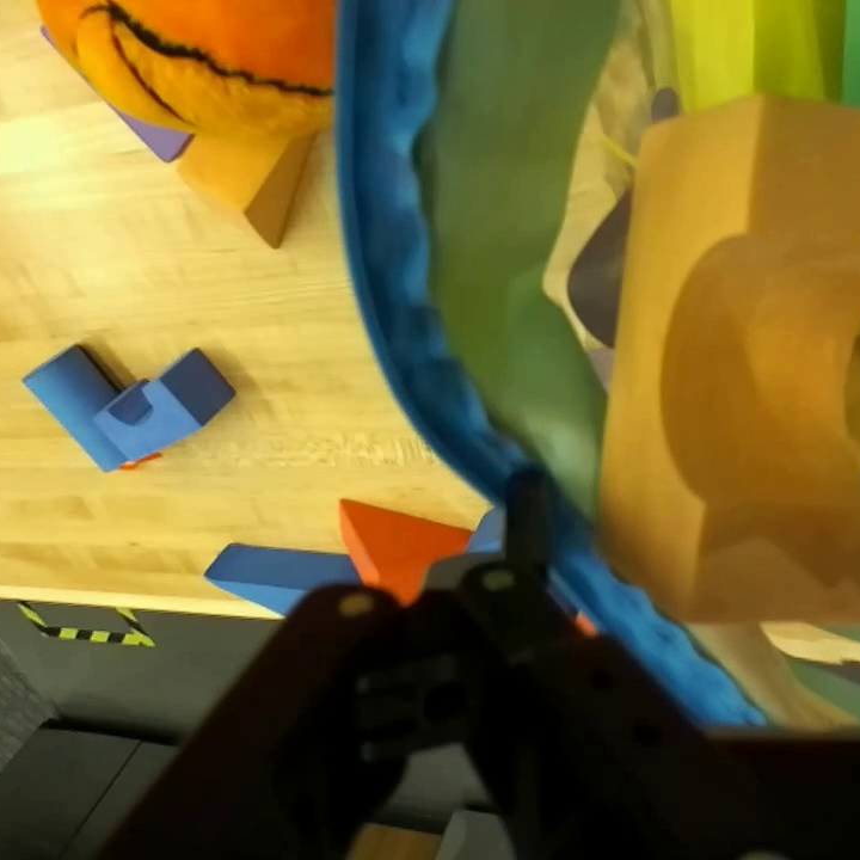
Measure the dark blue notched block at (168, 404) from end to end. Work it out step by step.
Actual span ~ 8.1 cm
Edge pixels: (110, 439), (220, 375)
Span in the image = sqrt((220 - 110)**2 + (439 - 375)**2) = 127 px
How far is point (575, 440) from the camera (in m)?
0.17
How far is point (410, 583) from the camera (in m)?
0.53
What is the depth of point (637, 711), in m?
0.09
